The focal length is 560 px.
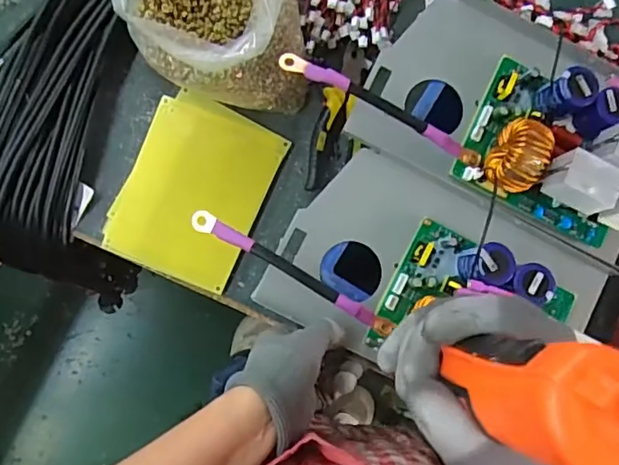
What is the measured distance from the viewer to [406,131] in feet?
1.607

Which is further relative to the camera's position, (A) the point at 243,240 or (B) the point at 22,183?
(B) the point at 22,183

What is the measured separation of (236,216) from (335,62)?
19.6cm

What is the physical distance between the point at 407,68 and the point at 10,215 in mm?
402

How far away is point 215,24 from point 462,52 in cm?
22.3

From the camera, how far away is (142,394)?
129.2 cm

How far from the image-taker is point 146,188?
1.802ft

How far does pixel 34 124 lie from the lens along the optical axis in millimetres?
531

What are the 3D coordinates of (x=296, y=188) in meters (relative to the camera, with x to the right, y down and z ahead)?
(-0.014, -0.046, 0.573)

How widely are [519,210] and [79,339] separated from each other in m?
1.035

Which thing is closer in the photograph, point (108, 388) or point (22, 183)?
point (22, 183)

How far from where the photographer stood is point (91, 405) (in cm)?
123.4

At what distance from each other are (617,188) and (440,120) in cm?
15.6

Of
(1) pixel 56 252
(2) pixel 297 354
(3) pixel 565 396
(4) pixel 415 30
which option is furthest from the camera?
(1) pixel 56 252

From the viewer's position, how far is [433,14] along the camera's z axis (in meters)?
0.510

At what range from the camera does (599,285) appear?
1.650 ft

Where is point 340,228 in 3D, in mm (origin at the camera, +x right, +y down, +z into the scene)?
(27, -3, 492)

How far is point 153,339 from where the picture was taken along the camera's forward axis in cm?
129.9

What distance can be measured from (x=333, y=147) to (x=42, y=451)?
1045 millimetres

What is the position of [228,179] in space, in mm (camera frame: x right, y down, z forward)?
(-81, -53, 560)

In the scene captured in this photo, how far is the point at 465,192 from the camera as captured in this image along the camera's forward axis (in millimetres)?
487

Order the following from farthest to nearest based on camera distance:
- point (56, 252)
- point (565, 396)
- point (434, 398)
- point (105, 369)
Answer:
point (105, 369), point (56, 252), point (434, 398), point (565, 396)
